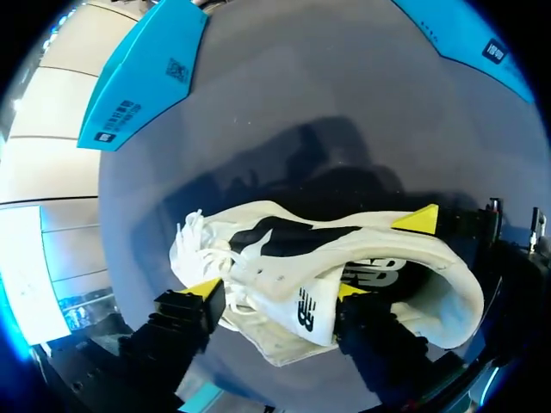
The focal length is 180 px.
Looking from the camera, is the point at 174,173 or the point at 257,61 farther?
the point at 174,173

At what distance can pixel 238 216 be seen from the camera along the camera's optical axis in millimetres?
182

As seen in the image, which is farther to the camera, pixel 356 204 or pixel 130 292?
pixel 130 292

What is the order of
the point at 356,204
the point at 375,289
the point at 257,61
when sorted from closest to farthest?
the point at 375,289 < the point at 356,204 < the point at 257,61

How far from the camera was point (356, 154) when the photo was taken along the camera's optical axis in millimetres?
162

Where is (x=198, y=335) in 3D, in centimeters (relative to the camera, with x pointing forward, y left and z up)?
(6.1, 3.3, -5.5)

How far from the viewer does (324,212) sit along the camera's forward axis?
178 mm

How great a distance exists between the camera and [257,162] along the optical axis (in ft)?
0.66

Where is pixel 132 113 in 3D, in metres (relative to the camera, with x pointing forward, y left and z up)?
(0.228, 0.269, 0.185)

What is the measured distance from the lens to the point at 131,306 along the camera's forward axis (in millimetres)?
395

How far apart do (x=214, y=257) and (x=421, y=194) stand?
204mm

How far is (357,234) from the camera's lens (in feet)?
0.34

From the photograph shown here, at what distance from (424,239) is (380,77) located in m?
0.18

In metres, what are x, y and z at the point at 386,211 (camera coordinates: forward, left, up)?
(0.155, -0.110, -0.001)

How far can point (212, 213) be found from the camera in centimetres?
22.8

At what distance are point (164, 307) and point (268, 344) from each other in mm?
59

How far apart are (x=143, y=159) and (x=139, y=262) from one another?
0.755 feet

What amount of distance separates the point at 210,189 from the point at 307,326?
0.651 ft

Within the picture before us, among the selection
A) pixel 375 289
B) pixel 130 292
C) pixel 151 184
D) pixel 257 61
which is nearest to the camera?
pixel 375 289

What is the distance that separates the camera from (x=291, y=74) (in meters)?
0.18

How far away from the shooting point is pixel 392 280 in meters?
0.12

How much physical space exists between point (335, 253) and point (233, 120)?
0.659ft

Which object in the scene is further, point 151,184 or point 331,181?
point 151,184
